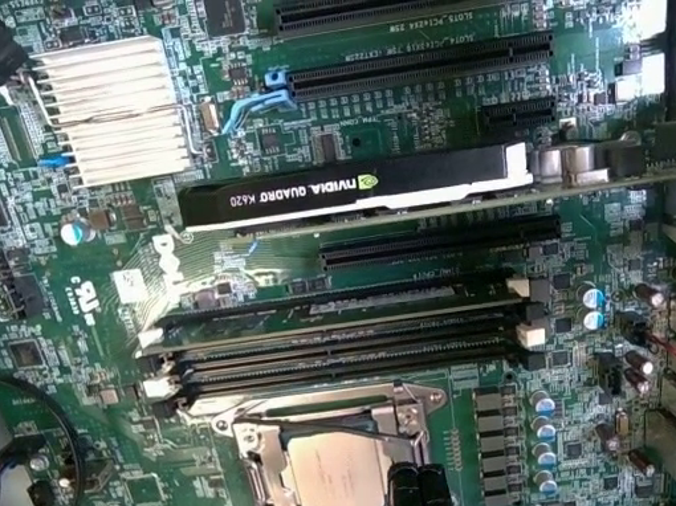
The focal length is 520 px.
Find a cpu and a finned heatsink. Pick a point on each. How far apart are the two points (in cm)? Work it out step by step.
Cpu: at (330, 473), depth ≈ 23.1 cm
Finned heatsink: at (112, 105), depth ≈ 17.8 cm
Gap across the image ≈ 15.9 cm
Depth gap = 23.1 - 17.8 = 5.3 cm
Total distance = √(gap across the image² + depth gap²) = √(15.9² + 5.3²) = 16.8 cm
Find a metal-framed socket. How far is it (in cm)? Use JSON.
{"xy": [255, 457], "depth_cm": 23.5}
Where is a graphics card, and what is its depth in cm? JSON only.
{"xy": [350, 192], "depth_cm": 12.8}
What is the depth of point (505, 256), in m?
0.20
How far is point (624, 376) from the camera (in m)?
0.22
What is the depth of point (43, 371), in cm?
22.4
